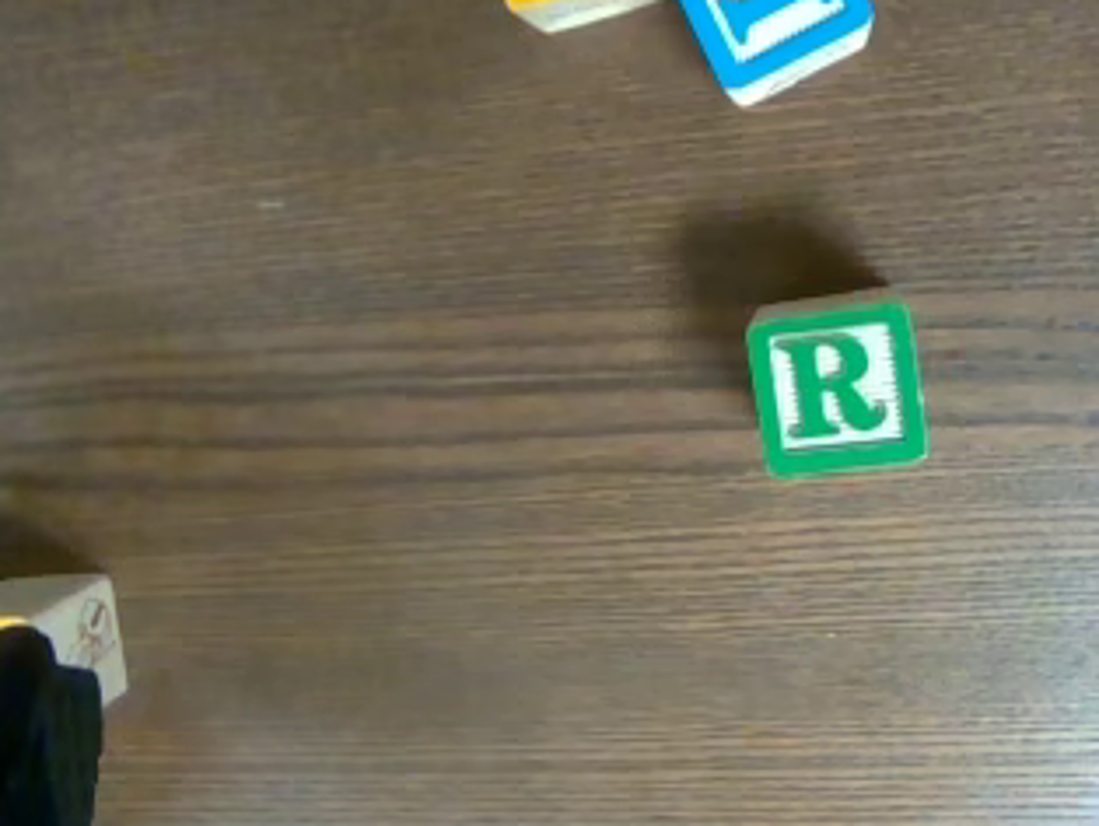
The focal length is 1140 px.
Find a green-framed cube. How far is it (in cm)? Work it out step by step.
Location: (827, 344)
Opposite edges: (827, 303), (848, 469)
Apparent size = sqrt((848 - 827)^2 + (469 - 303)^2) = 167 px
Real size: about 3.2 cm
Distance = focal length * real size / apparent size = 1140 * 3.2 / 167 = 21.8 cm
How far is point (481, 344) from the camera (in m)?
0.256
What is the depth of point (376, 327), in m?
0.259
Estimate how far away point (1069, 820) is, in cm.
24.3
